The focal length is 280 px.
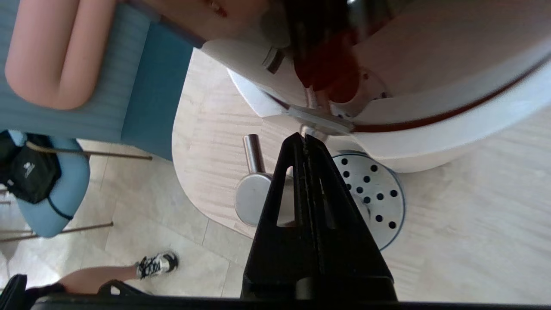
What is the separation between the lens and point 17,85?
80.9 cm

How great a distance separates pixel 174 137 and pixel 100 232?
70.63 inches

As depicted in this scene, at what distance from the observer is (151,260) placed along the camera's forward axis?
151.5cm

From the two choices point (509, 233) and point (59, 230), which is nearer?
point (509, 233)

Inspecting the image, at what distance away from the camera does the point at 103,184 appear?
1927mm

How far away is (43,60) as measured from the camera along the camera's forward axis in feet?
2.608

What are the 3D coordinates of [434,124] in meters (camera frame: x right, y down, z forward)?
(0.073, -0.015, 0.125)

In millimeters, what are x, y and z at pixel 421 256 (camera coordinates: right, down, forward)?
(174, 118, 323)

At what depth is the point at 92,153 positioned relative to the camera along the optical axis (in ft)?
4.614

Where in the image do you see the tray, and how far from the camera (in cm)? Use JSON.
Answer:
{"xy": [379, 194], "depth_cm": 30.6}

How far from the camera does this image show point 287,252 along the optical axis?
7.5 cm

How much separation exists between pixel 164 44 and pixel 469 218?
1054 mm

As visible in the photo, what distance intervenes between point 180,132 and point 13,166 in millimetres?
1343

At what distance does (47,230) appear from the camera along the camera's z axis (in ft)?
4.558

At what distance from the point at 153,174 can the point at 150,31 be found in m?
0.885

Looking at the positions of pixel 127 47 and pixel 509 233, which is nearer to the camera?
pixel 509 233

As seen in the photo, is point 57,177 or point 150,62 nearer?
point 150,62

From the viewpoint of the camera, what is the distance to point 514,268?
28.5 centimetres
